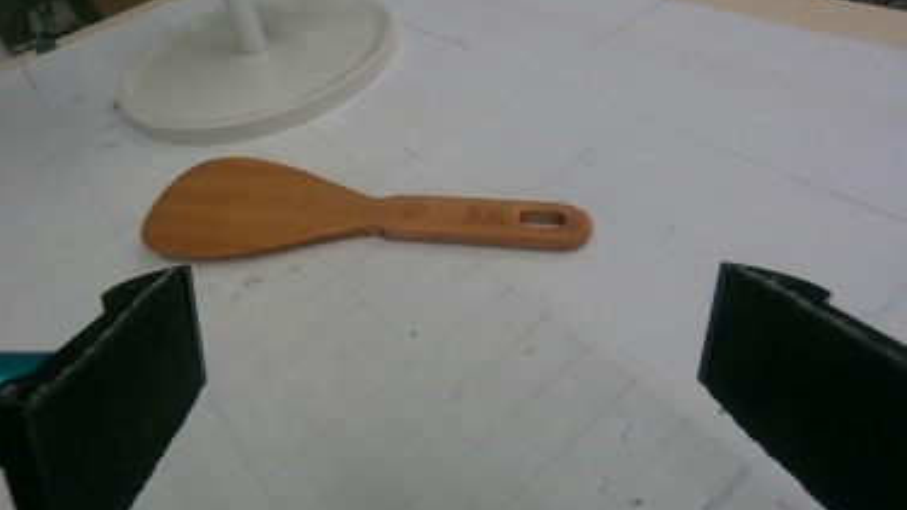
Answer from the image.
what is distance of the wooden spatula to the camera
Reply in plain English.
The image puts the wooden spatula at a depth of 271 mm.

how long the handle at (482, 221) in real life
Reply in plain English.
The maximum extent of the handle at (482, 221) is roughly 90 mm.

I want to know how far the handle at (482, 221) is from the camera. Reply in plain English.
Measured from the camera, the handle at (482, 221) is 233 mm away.

